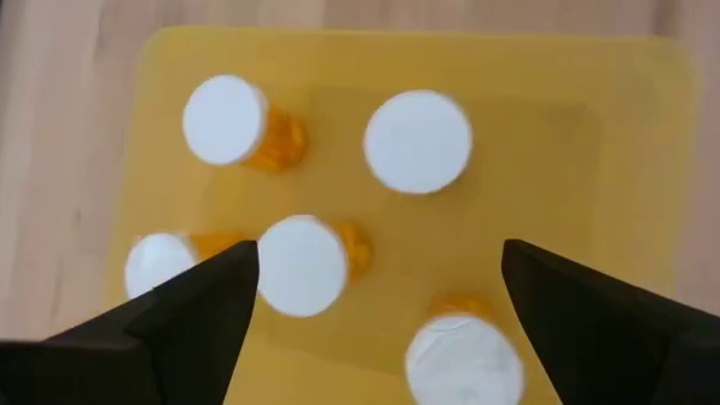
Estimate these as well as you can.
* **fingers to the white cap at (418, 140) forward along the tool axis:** 6.7 cm
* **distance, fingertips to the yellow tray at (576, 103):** 16.7 cm
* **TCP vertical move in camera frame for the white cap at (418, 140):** up
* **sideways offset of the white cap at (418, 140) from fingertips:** right: 2.0 cm
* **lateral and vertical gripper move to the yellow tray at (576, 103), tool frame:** right: 11.4 cm and up: 2.8 cm
